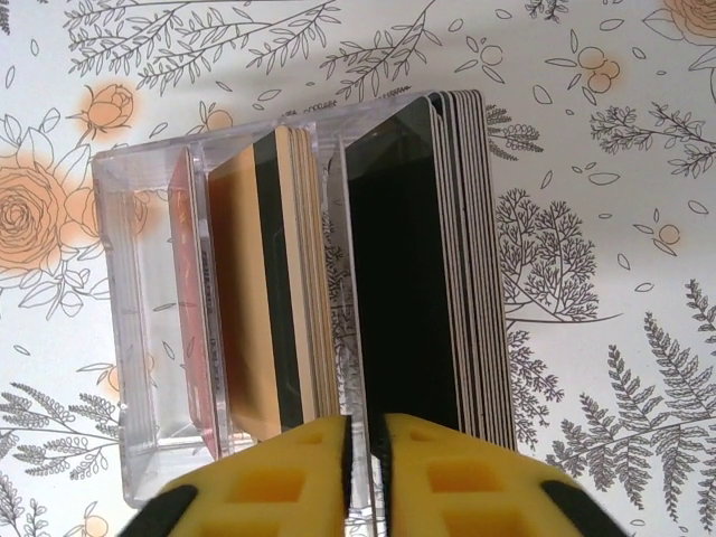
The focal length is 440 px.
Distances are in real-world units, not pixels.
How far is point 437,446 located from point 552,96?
0.143m

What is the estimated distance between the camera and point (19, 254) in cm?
17.3

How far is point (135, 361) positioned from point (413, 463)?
0.141 metres

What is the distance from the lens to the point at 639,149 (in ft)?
0.530

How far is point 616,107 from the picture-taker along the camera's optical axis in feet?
0.531

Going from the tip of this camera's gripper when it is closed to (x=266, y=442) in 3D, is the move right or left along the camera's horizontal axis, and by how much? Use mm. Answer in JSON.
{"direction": "left", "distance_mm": 18}

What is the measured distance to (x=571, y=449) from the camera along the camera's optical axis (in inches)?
6.41

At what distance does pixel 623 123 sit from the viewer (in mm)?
162

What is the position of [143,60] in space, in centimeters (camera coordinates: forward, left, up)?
(17.0, 8.6, 8.2)

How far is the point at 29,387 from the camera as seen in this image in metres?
0.173

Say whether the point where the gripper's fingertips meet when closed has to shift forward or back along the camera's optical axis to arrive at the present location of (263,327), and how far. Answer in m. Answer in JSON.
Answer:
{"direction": "forward", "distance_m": 0.019}

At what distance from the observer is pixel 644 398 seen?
0.162 metres

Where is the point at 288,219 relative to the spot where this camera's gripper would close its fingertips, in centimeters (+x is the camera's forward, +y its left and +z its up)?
(0.6, 1.8, 4.7)

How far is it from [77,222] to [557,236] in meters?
0.186

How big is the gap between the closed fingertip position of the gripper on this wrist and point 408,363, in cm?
1.9

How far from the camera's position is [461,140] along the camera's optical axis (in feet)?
0.291

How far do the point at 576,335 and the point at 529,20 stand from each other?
0.393 ft

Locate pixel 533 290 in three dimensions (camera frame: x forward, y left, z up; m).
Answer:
(0.163, -0.064, -0.008)

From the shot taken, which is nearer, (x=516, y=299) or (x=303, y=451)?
(x=303, y=451)

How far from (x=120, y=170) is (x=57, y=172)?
27 millimetres

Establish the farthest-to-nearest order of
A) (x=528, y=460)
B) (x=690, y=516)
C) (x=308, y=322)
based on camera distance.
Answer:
1. (x=690, y=516)
2. (x=308, y=322)
3. (x=528, y=460)

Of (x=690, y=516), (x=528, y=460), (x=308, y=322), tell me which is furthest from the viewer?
(x=690, y=516)

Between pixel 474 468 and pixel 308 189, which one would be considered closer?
pixel 474 468

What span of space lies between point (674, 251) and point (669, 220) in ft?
0.037

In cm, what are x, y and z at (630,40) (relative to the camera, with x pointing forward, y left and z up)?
(16.2, -10.1, 8.5)

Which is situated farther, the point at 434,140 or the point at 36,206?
the point at 36,206

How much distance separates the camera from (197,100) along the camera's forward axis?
0.555 feet
